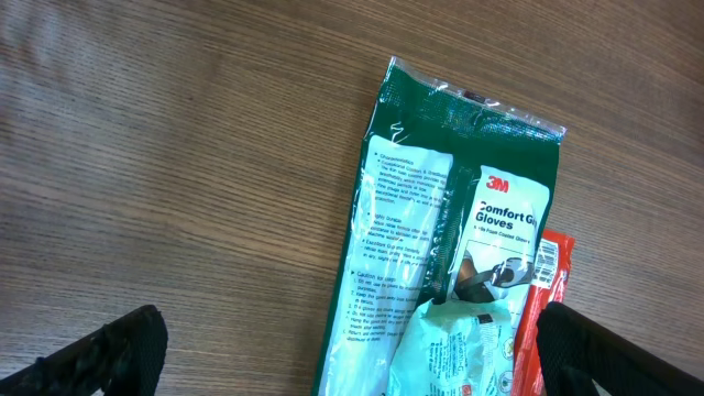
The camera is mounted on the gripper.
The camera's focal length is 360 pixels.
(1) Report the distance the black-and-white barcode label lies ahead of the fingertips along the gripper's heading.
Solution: Approximately 126 millimeters.
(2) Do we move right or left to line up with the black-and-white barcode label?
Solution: Right.
